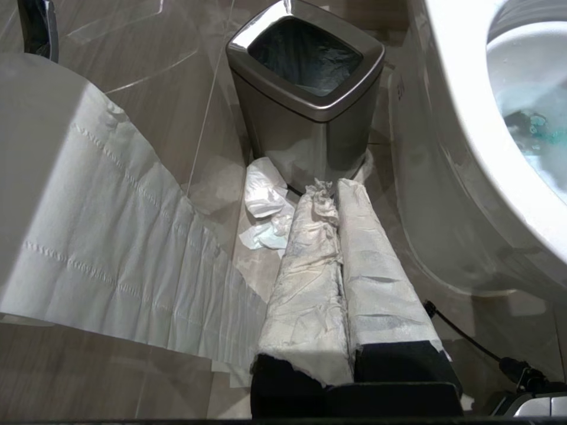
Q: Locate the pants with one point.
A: I don't see the pants anywhere in the frame.
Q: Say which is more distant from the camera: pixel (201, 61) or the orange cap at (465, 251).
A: I'd need a view that shows the orange cap, and this one doesn't.
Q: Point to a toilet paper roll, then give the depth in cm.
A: (5, 176), 13.7 cm
